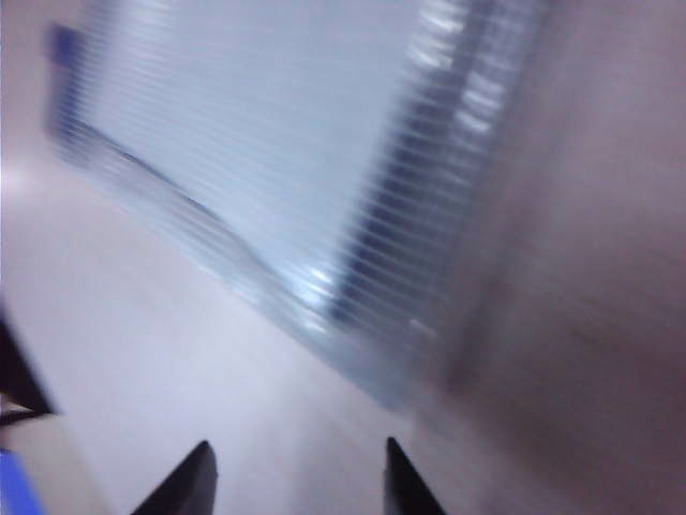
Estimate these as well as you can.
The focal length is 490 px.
**Which one is closer up, the point at (27, 223) or the point at (264, 182)?**
the point at (264, 182)

**quick q: the point at (495, 240) farther from cam than the point at (378, 145)? Return a boolean.**
false

**Do you think the point at (287, 132) or the point at (449, 343) is closer to the camera?**
the point at (449, 343)

**Is the point at (588, 394) nearer than 6 cm to the camera or not? Return a boolean.**
false

**How far is the point at (449, 343) away from the point at (27, 223) (cm)? Roughly is fine.**
30 cm

